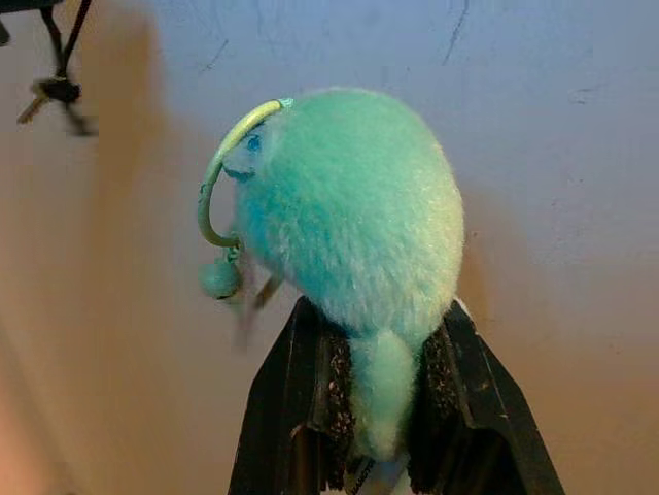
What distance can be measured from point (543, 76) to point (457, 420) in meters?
0.137

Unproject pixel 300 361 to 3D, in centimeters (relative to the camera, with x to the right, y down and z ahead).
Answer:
(-0.5, 2.0, 7.1)

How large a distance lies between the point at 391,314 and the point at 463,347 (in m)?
0.015

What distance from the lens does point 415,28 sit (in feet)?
0.570

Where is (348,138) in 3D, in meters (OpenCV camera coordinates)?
(0.004, -0.020, 0.079)

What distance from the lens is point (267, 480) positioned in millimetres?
62

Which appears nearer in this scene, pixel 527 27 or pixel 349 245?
pixel 349 245

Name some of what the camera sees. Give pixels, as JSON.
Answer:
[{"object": "thin green ring", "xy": [205, 208]}]

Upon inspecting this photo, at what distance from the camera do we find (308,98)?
0.088m

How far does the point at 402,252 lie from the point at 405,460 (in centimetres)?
3.9

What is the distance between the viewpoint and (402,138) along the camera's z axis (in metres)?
0.082

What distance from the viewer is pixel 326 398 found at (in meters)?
0.068

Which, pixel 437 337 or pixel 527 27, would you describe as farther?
pixel 527 27

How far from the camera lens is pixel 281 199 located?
0.078m

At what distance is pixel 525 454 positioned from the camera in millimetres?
63

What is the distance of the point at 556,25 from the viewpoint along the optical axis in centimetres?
15.1
